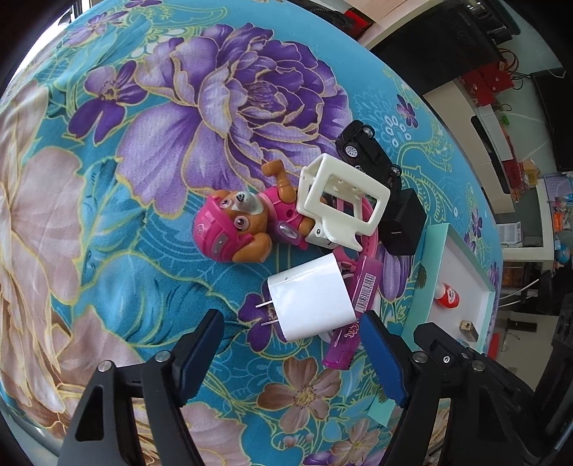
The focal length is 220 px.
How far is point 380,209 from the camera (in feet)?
0.415

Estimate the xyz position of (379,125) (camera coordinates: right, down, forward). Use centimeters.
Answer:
(9.2, -13.1, 18.7)

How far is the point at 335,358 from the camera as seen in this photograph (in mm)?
134

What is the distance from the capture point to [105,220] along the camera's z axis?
0.096m

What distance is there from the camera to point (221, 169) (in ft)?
0.422

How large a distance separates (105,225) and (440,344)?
23.2 cm

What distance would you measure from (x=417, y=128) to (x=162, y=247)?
0.301 meters

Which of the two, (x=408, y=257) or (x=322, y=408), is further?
(x=408, y=257)

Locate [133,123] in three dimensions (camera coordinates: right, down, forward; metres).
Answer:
(-0.106, -0.086, 0.100)

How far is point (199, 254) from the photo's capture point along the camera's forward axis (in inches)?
4.82

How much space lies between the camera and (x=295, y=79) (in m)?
0.150

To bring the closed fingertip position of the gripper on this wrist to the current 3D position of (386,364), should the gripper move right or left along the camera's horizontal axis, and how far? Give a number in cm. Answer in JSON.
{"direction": "right", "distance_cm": 4.0}

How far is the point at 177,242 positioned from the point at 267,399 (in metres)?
0.127

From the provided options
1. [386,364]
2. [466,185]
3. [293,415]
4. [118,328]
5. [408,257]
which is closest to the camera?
[386,364]

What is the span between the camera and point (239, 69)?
130 millimetres

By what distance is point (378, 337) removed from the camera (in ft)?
0.288

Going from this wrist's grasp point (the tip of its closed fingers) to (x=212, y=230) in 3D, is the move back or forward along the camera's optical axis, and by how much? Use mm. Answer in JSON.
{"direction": "back", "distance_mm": 34}

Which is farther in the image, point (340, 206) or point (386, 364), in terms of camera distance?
point (340, 206)

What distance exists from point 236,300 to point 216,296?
13mm

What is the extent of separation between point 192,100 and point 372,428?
0.366m

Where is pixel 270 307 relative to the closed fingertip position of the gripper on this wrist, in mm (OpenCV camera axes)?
(-13, 1, 11)

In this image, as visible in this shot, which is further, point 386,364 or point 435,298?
point 435,298

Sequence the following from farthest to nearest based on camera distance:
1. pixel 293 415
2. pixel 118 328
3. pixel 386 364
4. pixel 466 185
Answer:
pixel 466 185 → pixel 293 415 → pixel 118 328 → pixel 386 364

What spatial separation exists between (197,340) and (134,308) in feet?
0.193

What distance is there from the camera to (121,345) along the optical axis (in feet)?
0.321

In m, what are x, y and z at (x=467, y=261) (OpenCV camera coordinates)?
(0.268, 0.014, 0.254)

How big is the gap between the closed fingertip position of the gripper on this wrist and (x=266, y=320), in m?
0.020
